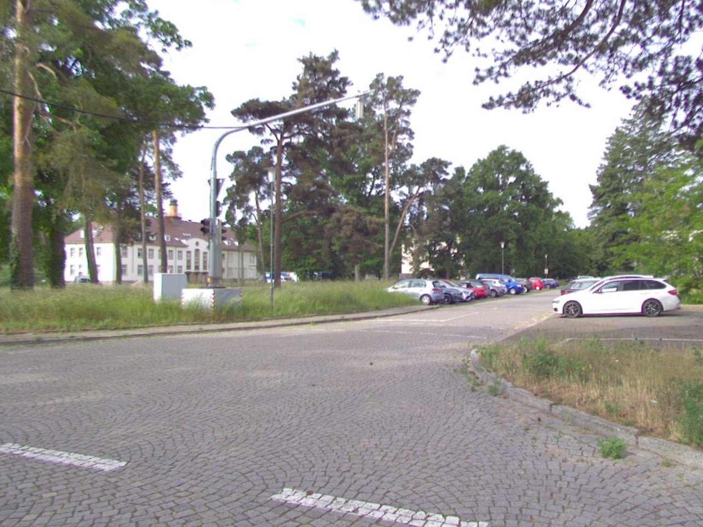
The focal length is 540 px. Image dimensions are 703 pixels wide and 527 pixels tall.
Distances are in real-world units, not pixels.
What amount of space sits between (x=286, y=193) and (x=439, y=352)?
2710 cm

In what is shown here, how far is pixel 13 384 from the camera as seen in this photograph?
8570 millimetres

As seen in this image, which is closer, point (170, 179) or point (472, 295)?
point (472, 295)

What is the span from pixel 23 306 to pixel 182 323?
4.25 meters

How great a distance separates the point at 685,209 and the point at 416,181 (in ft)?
175

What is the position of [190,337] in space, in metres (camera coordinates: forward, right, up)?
(16.18, -4.54, -2.05)

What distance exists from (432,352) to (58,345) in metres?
9.86

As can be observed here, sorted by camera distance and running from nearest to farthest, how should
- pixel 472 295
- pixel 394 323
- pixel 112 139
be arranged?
pixel 394 323 → pixel 112 139 → pixel 472 295

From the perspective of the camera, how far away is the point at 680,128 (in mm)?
12824

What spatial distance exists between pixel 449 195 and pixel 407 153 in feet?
66.4

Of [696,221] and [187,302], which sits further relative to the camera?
[696,221]

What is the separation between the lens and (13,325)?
53.4 ft

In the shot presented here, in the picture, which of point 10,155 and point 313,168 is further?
point 313,168

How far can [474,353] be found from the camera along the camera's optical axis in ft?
37.0

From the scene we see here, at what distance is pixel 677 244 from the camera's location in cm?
2737

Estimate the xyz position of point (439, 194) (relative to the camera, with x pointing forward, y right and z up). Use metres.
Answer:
(78.83, 13.02, 9.90)

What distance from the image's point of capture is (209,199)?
19766 mm

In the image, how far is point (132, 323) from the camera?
1735cm

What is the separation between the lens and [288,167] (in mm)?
33095

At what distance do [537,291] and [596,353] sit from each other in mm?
63224

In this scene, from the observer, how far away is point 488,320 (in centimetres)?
2048

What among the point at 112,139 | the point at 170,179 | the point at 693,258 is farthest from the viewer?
the point at 170,179

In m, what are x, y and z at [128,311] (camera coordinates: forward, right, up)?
(17.58, -6.75, -1.42)
